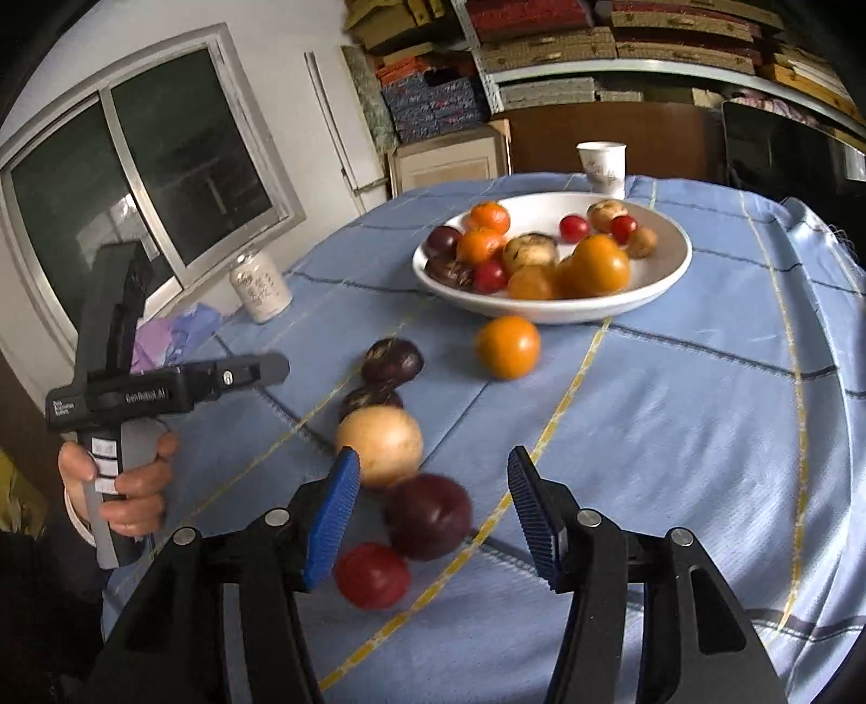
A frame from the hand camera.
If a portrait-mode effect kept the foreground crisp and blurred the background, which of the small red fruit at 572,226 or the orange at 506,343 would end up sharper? the orange
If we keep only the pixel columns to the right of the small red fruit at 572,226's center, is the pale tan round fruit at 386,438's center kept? no
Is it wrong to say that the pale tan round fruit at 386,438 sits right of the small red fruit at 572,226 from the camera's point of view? yes
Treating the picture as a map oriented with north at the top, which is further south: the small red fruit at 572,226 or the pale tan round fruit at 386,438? the pale tan round fruit
